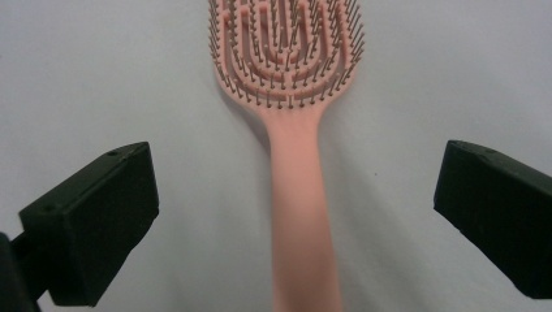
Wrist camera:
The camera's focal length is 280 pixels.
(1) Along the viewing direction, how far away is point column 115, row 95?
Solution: Roughly 6 inches.
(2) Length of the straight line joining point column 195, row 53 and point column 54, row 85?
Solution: Roughly 3 inches.
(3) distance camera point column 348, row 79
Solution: Roughly 6 inches.
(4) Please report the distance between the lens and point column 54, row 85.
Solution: Roughly 6 inches.
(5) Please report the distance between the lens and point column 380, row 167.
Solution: Roughly 6 inches.
